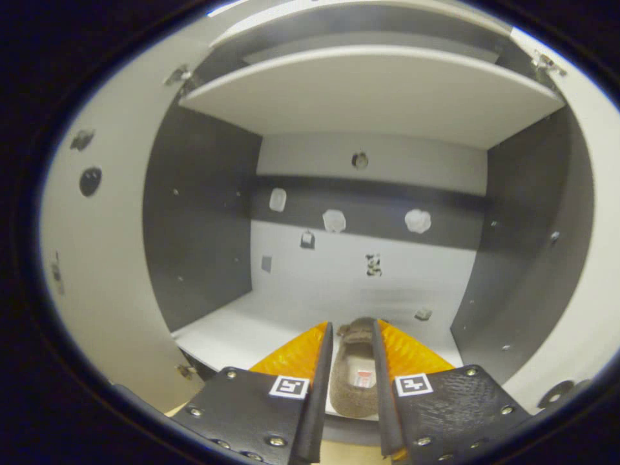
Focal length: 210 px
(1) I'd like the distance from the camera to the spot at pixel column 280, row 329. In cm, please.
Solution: The camera's distance to the spot at pixel column 280, row 329 comes out to 36.7 centimeters.
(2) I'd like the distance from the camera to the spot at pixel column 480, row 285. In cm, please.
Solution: The camera's distance to the spot at pixel column 480, row 285 comes out to 25.1 centimeters.
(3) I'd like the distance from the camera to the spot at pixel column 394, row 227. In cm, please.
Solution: The camera's distance to the spot at pixel column 394, row 227 comes out to 35.3 centimeters.
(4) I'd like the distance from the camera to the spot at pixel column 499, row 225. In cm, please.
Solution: The camera's distance to the spot at pixel column 499, row 225 comes out to 22.0 centimeters.
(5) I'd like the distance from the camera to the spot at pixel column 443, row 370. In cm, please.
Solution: The camera's distance to the spot at pixel column 443, row 370 comes out to 6.4 centimeters.
